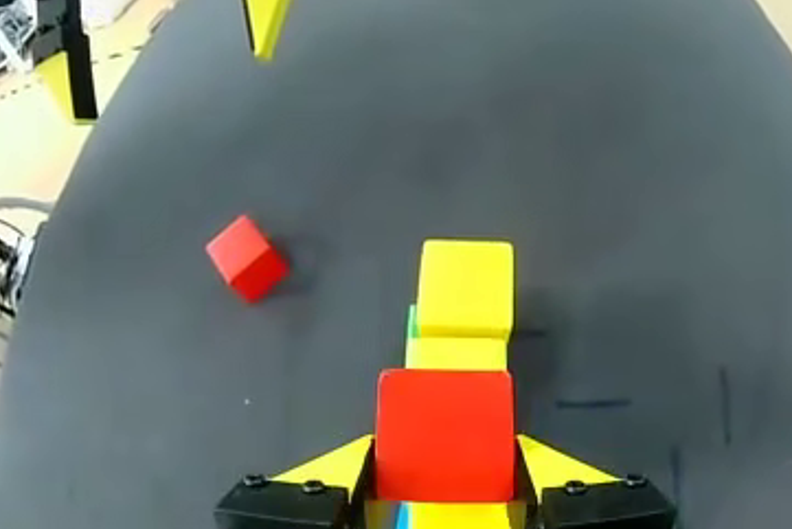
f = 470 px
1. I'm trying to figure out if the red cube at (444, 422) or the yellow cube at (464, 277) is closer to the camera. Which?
red cube
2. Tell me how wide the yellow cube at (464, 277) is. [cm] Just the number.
2.9
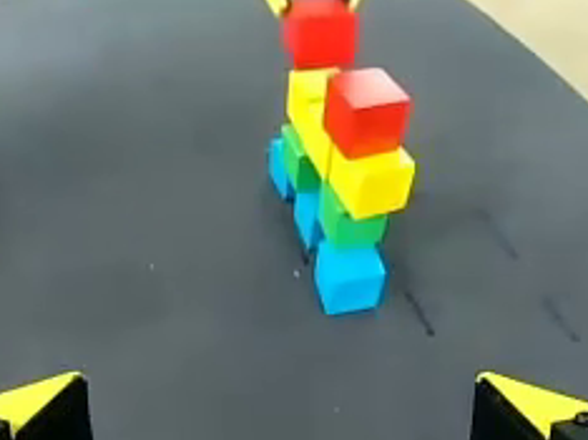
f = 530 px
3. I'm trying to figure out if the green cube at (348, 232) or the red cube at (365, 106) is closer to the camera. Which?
red cube
